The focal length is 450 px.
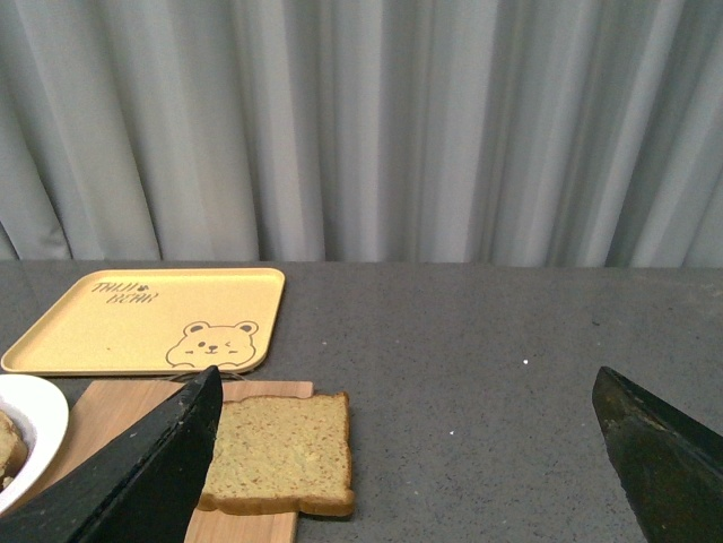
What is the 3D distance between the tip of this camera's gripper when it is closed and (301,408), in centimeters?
34.2

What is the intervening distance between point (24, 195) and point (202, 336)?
39.2 centimetres

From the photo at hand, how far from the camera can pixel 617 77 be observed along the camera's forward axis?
2.022 ft

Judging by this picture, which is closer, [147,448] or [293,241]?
[147,448]

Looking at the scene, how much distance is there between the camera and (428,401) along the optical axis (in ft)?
1.545

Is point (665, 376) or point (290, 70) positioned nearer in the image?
point (665, 376)

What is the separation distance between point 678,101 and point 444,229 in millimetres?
368

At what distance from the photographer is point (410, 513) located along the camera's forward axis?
14.37 inches

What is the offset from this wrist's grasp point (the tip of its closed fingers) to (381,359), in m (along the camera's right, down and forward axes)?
(0.015, 0.074, 0.430)

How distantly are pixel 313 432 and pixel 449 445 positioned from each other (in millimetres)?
129

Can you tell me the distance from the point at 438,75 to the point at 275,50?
0.226 metres

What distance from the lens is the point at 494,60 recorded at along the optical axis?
0.590 m

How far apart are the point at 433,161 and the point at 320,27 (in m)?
0.245

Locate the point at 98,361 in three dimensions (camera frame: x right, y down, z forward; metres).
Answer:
(-0.310, 0.099, 0.525)

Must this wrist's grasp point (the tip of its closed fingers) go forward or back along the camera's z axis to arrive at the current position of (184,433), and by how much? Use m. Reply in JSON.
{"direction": "back", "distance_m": 0.019}

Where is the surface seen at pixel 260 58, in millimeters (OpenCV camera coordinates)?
(-137, -295, 604)

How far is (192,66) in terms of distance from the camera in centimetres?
58.7

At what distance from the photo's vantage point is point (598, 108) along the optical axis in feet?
2.102

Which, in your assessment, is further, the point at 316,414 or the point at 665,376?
the point at 665,376

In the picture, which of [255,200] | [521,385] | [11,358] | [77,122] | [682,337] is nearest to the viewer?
[521,385]

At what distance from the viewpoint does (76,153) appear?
0.631 meters

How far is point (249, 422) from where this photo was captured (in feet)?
1.336

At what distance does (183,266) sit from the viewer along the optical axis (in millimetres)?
731

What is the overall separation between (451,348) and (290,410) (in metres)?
0.219

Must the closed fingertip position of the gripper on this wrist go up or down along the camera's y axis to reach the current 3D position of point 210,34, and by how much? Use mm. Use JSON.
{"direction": "up", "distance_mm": 337}

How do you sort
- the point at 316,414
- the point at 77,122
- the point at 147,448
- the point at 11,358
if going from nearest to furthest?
the point at 147,448 → the point at 316,414 → the point at 11,358 → the point at 77,122

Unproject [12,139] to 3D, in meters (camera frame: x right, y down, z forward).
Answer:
(-0.505, -0.199, 0.644)
